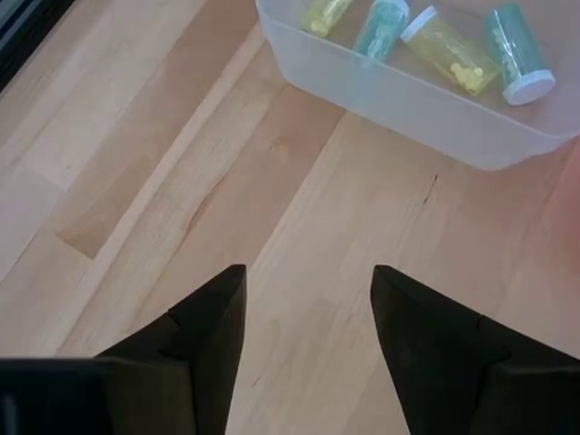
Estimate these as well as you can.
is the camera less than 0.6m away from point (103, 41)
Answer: Yes.
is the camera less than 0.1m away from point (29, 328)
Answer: No.
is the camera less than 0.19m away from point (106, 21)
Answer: No.
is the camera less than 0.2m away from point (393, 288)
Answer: Yes.
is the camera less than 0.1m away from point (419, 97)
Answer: No.
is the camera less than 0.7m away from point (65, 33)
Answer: Yes.
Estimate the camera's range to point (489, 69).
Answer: 0.267m.
